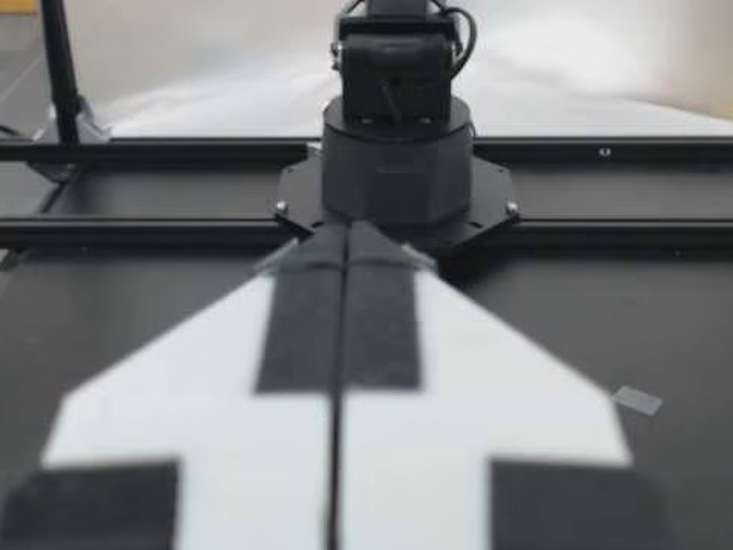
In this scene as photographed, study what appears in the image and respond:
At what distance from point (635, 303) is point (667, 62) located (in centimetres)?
42.1

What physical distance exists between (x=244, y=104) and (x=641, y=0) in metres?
0.424

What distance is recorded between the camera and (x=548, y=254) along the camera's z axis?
789 mm

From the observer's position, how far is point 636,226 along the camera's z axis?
2.555 feet

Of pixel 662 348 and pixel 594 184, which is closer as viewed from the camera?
pixel 662 348

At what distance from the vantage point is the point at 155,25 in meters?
0.990

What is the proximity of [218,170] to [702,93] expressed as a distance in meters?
0.521

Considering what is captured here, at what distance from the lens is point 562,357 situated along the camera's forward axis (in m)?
0.666

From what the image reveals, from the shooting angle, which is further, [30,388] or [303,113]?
[303,113]

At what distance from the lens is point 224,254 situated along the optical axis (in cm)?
80.4

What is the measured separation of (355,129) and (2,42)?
3.519 metres

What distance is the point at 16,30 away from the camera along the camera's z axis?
13.143 ft

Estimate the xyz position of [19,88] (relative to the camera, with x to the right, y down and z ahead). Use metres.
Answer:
(-1.195, -0.641, 3.341)

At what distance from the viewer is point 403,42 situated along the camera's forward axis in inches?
27.33

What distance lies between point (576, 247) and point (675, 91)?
1.182 ft

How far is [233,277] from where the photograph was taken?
770 mm

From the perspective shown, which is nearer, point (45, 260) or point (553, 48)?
point (45, 260)

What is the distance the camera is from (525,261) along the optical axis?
2.544 ft

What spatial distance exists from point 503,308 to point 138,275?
286mm

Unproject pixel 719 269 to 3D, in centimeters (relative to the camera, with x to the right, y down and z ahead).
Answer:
(27.2, -0.4, 76.7)

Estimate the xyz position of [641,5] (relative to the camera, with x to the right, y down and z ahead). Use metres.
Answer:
(0.284, -0.279, 1.022)
